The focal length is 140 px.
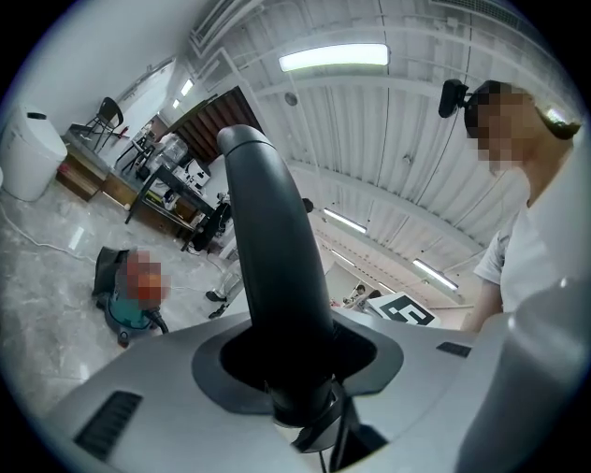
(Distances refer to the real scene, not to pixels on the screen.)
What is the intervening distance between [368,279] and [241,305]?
4.988 meters

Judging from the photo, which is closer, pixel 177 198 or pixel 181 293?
pixel 181 293

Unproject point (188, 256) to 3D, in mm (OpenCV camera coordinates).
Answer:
(-1701, 315, 1924)

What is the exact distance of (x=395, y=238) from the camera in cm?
295.9

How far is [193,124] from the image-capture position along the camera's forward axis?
245.0 centimetres

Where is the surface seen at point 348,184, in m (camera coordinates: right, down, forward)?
(0.961, -0.949, 2.417)

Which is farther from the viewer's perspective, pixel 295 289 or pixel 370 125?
pixel 370 125

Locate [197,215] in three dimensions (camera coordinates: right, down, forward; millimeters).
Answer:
(-1766, -388, 2254)

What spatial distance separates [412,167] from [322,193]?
222.3 centimetres

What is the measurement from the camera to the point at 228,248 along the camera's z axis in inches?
125.51

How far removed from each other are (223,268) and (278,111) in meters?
3.233

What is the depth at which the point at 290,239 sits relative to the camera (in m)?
0.072

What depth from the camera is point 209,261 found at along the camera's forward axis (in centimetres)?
244.2

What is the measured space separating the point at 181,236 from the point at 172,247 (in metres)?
0.555

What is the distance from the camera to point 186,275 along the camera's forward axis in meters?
1.505

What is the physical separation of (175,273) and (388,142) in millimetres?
3097

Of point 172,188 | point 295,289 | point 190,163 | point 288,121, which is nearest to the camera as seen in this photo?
point 295,289

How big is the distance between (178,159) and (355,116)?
3242 millimetres

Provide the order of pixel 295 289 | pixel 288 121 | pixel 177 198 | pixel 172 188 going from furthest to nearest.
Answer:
pixel 288 121 → pixel 177 198 → pixel 172 188 → pixel 295 289

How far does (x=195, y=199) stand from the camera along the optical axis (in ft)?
5.608

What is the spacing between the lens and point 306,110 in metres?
1.807

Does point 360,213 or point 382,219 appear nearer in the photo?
point 382,219

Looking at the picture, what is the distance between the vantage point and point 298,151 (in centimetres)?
285.2
